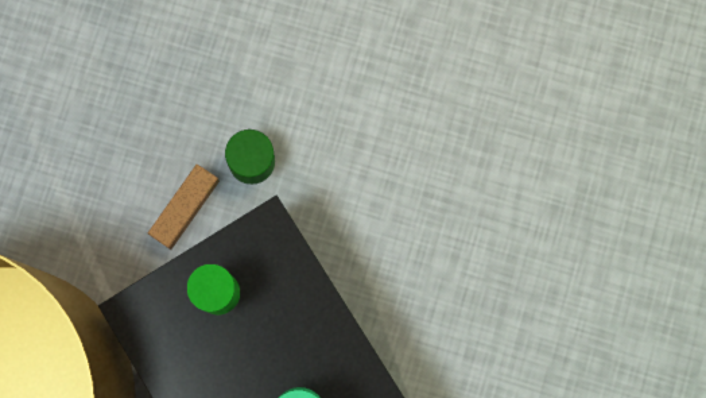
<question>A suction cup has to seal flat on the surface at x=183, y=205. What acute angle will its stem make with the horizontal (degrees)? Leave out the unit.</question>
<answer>90</answer>
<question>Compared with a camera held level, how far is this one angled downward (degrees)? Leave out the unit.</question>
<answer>81</answer>
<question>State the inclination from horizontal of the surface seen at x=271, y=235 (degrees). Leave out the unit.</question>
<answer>0</answer>
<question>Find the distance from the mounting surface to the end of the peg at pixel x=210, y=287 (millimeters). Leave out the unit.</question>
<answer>45</answer>
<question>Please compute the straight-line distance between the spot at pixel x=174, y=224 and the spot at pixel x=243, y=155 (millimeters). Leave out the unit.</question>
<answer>58</answer>
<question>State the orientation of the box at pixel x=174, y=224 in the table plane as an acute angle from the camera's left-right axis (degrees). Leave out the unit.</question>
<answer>56</answer>
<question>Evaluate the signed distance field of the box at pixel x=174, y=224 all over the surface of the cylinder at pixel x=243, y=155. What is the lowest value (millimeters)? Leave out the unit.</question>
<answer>9</answer>
